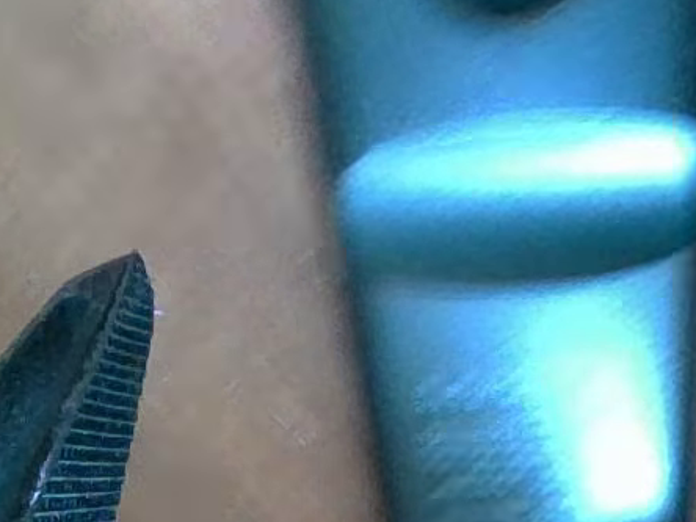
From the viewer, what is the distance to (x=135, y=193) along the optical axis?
0.153 meters

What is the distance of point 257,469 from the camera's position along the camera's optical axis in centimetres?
18.0

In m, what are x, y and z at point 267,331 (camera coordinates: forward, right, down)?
(0.164, -0.013, 0.012)

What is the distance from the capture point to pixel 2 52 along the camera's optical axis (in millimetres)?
143

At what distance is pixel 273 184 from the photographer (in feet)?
0.493

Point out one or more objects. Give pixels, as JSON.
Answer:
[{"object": "dark metal strip", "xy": [525, 265]}]

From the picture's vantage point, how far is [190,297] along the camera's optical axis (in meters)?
0.162

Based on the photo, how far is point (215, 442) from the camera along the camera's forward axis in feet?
0.581

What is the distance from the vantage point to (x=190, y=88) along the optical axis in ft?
0.471

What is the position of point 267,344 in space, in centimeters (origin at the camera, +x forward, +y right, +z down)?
(16.6, -1.3, 1.4)

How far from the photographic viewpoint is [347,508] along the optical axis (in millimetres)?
184
